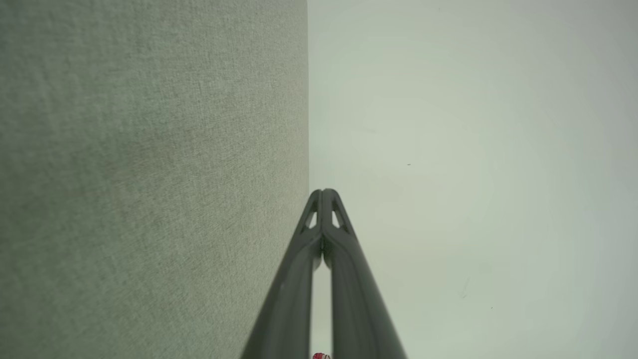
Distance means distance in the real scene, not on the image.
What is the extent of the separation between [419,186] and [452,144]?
9.0 cm

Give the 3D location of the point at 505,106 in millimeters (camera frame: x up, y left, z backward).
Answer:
(107, -299, -372)

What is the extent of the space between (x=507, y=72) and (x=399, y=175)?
0.232 metres

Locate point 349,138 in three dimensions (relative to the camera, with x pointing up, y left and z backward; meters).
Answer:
(0.070, -0.066, -0.484)

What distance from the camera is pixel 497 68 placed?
368 millimetres

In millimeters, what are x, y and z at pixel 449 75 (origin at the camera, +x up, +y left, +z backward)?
(162, -219, -391)

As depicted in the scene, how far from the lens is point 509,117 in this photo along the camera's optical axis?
37.4 centimetres

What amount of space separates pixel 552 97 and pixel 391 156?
0.260m

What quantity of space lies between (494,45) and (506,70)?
0.043 metres

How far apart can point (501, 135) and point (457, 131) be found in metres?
0.066

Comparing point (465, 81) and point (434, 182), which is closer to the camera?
point (465, 81)

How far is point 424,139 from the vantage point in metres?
0.420

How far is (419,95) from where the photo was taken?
0.407 metres

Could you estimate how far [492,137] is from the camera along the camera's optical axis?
1.279 feet

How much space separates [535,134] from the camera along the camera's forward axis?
36.9 centimetres

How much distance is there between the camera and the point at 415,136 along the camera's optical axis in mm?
422

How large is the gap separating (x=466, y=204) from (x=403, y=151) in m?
0.148

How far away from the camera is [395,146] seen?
16.99 inches

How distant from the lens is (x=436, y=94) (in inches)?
15.79
